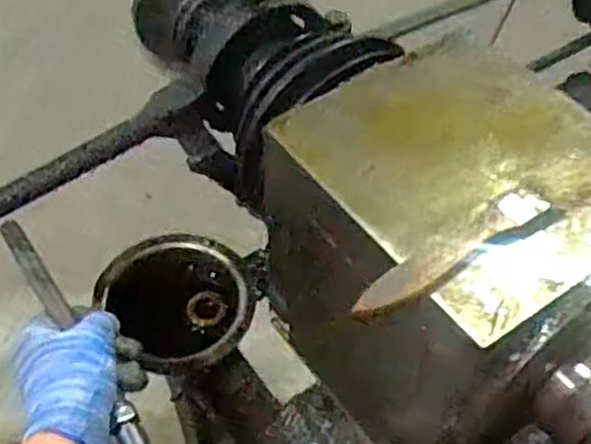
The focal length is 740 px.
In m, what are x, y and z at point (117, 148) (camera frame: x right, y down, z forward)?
(-0.128, -0.053, 0.529)

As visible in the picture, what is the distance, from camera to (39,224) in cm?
160.8

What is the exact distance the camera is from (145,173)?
6.029ft

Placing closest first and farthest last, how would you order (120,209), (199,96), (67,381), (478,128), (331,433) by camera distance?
1. (478,128)
2. (67,381)
3. (199,96)
4. (331,433)
5. (120,209)

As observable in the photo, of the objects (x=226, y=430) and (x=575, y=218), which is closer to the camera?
(x=575, y=218)

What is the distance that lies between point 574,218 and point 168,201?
1620 mm

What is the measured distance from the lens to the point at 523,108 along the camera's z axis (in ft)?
1.368

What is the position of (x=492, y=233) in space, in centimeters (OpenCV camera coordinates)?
(9.4, 0.5, 35.2)

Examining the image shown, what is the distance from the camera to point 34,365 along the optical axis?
465mm

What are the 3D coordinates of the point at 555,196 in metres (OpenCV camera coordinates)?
(0.127, -0.012, 0.361)

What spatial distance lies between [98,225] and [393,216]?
150.9 centimetres

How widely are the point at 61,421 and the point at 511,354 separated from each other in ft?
0.869

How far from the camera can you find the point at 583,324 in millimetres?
378

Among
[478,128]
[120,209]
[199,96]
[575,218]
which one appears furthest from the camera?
[120,209]

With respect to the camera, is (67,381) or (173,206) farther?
(173,206)

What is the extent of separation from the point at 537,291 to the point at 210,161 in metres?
0.277

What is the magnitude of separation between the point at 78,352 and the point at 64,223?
4.239 feet

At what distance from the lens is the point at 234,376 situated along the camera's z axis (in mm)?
660

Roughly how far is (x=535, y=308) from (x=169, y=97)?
0.312 m

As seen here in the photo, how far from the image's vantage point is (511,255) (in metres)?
0.347

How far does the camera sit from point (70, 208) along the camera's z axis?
1.697 metres

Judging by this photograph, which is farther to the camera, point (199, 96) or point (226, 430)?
point (226, 430)

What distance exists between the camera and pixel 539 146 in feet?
1.312
